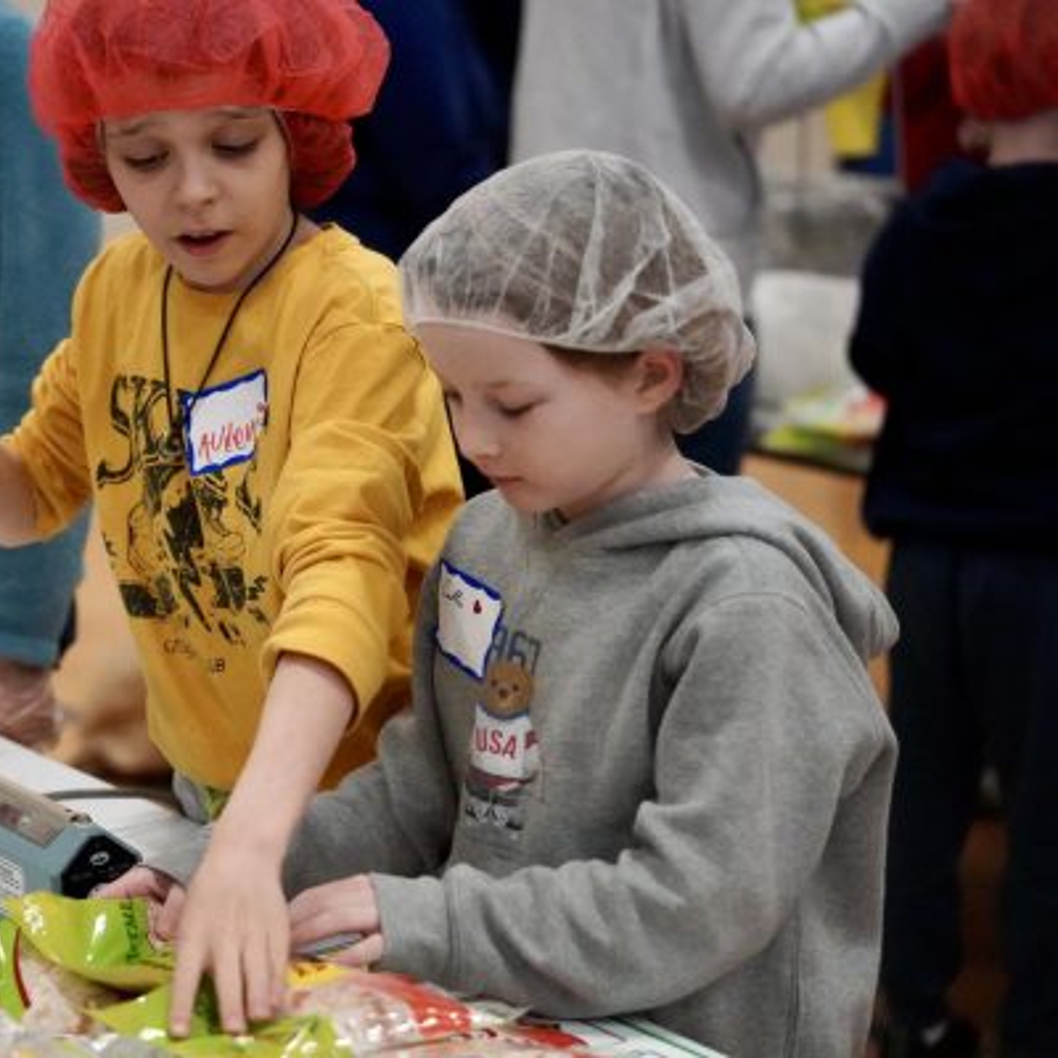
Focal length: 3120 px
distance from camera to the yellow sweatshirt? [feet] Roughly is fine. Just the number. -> 7
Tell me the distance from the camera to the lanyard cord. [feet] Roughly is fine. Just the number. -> 7
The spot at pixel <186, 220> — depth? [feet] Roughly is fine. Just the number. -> 7
